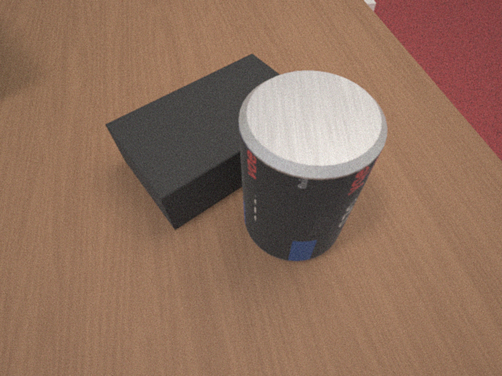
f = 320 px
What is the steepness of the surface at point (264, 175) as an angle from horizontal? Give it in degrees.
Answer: ~90°.
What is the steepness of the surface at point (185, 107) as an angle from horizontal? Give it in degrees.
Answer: ~0°.
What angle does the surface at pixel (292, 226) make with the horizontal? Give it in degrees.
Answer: ~90°.
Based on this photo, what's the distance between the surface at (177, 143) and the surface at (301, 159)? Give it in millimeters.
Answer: ~119mm.
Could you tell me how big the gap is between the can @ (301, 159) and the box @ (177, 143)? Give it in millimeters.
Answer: ~10mm.
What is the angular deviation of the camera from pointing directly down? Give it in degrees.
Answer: ~33°.
